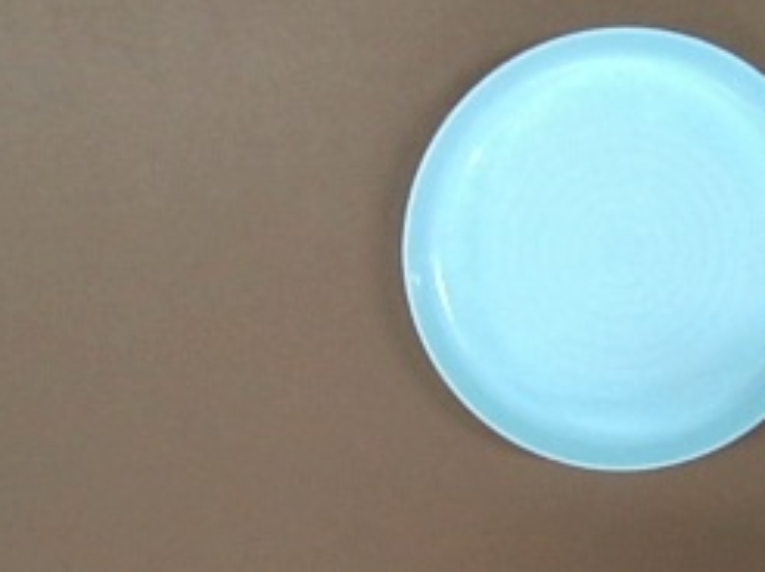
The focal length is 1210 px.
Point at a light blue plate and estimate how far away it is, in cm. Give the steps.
Position in the image: (620, 225)
Endpoints: (625, 29), (625, 467)
Apparent size = 467 - 29 = 438 px
Physical size ~ 18.5 cm
Distance from the camera = focal length * physical size / apparent size = 1210 * 18.5 / 438 = 51.1 cm
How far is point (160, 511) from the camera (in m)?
0.534
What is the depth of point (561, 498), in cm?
53.9
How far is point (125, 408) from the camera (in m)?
0.528
